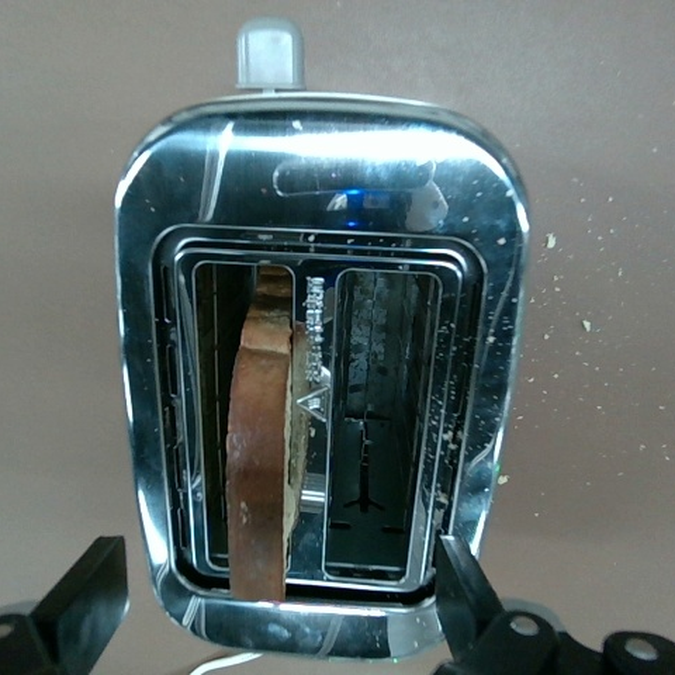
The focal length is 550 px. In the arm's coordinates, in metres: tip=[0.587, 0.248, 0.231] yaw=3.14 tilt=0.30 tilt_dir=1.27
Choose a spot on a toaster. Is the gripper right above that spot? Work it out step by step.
Toaster: pixel (348, 224)
Where the gripper would land: (288, 519)
Offset right in the image: about 0.018 m
Offset up in the image: about 0.087 m
Image right, in the arm's axes = (cos(yaw), sin(yaw)) = (cos(3.14), sin(3.14)) = (-1.000, 0.002)
Image up, in the arm's axes = (-sin(yaw), cos(yaw)) = (-0.002, -1.000)
Move = offset right * image right + offset up * image up = 0.018 * (-1.000, 0.002) + 0.087 * (-0.002, -1.000) = (-0.018, -0.087) m
Target = tip + move = (0.587, 0.248) + (-0.018, -0.087) = (0.569, 0.161) m
Distance to move = sqrt((-0.018)^2 + (-0.087)^2) = 0.089 m
Lined up (within 0.02 m)? 0.089 >= 0.02, so no
